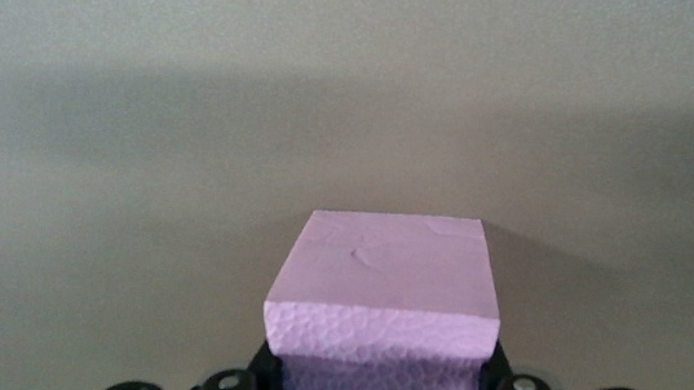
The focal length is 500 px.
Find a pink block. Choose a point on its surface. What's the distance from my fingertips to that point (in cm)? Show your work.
Where the fingertips would meet: at (386, 354), depth ≈ 16.4 cm
Pink block: at (383, 318), depth ≈ 12.3 cm
Forward = object depth − fingertip depth = 12.3 − 16.4 = -4.1 cm
Right of the fingertips ≈ 0.2 cm
Down from the fingertips ≈ -2.5 cm
Total distance = √(forward² + right² + down²) = √((-4.1)² + 0.2² + (-2.5)²) = 4.8 cm
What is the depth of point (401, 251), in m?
0.152
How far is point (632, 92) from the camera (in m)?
0.163
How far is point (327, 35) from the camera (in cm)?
16.4
